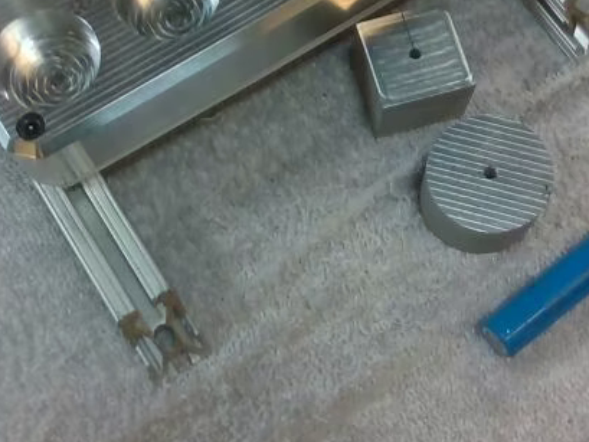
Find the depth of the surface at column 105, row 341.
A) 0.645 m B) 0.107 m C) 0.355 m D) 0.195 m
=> C
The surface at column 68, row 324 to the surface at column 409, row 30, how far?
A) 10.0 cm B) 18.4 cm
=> B
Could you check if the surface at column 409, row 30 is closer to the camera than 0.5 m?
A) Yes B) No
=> A
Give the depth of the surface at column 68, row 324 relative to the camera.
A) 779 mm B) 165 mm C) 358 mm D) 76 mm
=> C
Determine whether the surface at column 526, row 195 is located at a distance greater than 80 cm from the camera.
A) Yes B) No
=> B
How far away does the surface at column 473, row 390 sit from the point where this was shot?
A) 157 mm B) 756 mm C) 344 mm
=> C
